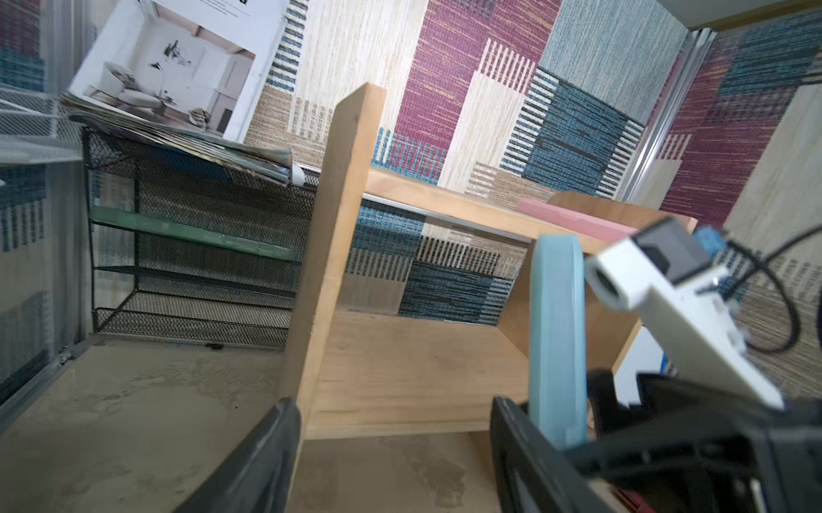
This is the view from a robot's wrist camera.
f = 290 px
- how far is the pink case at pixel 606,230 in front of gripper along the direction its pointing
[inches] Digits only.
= 8.6
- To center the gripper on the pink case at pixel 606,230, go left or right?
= right
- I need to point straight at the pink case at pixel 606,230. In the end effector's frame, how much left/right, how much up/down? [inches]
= right 8.8 / down 1.3
